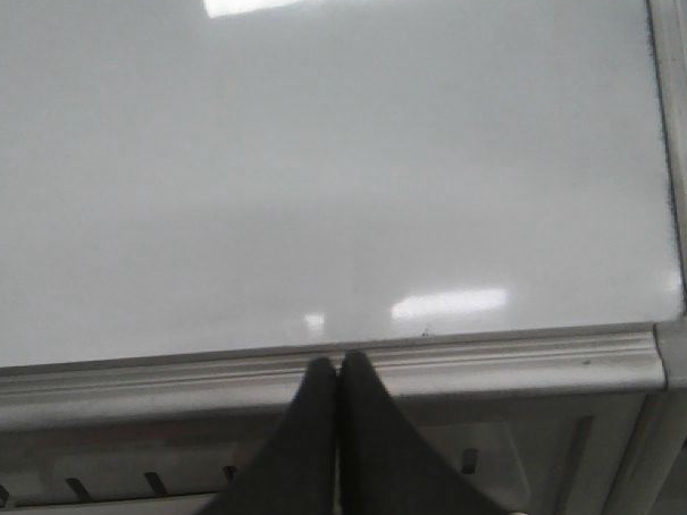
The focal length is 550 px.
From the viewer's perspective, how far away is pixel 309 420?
0.286ft

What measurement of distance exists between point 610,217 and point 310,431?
16.3cm

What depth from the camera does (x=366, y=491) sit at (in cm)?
6.9

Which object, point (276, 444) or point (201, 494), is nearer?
point (276, 444)

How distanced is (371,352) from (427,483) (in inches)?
5.11

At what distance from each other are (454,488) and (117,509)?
0.288 metres

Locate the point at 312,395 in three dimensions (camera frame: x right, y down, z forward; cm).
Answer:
(-0.5, 2.3, 9.5)

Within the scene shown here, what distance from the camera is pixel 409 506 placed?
0.214 feet

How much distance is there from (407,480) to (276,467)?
0.017 metres

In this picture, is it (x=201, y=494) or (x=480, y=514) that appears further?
(x=201, y=494)

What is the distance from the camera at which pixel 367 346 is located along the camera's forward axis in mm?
201

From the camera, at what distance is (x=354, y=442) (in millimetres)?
83

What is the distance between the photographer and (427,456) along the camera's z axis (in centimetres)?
7.7

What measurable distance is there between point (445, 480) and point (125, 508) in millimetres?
284

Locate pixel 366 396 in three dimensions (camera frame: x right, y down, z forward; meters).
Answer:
(0.004, 0.023, 0.094)

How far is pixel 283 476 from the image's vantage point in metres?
0.073

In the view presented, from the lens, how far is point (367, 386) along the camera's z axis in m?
0.098

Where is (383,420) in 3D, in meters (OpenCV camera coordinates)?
(0.006, 0.025, 0.087)

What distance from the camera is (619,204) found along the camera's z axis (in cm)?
20.6
